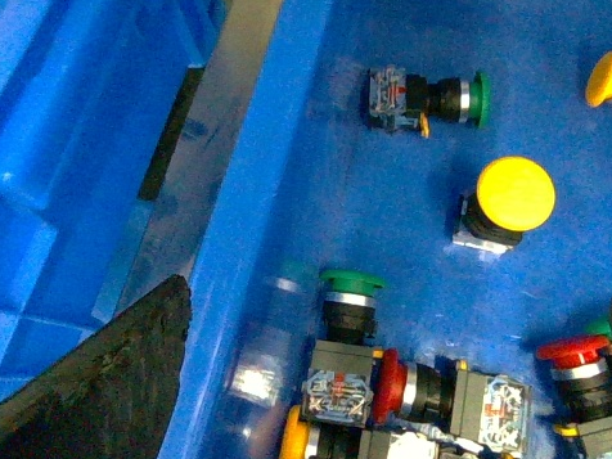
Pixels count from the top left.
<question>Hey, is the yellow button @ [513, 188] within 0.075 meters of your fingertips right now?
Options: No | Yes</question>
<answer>No</answer>
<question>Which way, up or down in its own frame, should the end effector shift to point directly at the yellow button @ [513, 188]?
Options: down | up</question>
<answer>down</answer>
